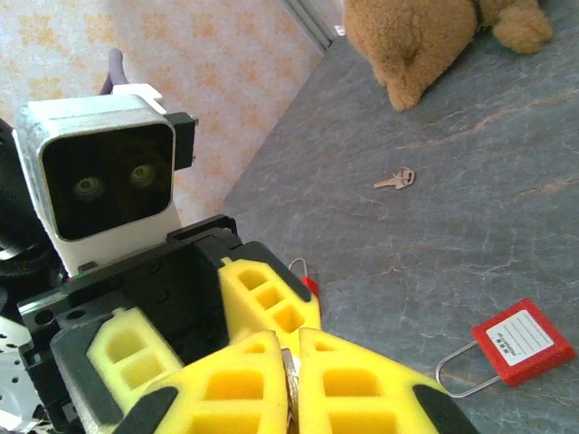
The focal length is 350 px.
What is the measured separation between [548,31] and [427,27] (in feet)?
0.392

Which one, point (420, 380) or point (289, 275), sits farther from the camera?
point (289, 275)

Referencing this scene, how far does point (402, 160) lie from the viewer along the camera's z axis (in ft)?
1.388

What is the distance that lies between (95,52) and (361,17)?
1.556 feet

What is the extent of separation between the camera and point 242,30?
29.19 inches

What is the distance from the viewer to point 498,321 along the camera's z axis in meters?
0.242

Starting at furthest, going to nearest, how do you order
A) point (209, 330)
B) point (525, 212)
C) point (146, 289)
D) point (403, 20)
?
point (403, 20)
point (525, 212)
point (209, 330)
point (146, 289)

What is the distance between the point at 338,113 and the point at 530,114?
0.990ft

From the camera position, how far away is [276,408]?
0.058m

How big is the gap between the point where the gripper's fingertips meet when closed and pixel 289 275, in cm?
5.6

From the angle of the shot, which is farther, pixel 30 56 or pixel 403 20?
pixel 30 56

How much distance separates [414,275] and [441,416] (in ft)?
0.946

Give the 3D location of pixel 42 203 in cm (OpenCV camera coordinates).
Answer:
(-8.4, -0.3, 11.7)

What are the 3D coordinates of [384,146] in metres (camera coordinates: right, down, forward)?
(0.119, -0.087, 0.458)

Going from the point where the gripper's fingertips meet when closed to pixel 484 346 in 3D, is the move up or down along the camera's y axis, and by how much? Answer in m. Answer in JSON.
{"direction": "down", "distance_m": 0.056}

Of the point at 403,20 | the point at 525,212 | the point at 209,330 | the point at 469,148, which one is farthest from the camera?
the point at 403,20

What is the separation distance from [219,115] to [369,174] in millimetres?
426

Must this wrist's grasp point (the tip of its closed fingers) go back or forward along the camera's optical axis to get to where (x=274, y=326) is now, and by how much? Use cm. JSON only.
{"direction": "forward", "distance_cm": 3.3}

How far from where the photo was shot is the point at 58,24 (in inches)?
22.76

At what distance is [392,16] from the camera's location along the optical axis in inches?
15.47

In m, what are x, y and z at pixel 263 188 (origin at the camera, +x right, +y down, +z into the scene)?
(-0.052, -0.045, 0.623)

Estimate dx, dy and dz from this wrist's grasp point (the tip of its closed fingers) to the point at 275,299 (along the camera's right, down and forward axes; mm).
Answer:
(-7, -1, 48)

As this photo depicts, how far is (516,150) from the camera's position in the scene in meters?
0.326

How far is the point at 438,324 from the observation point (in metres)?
0.289

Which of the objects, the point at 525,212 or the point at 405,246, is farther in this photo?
the point at 405,246

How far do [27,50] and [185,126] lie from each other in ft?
2.054

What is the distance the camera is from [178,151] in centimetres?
13.5
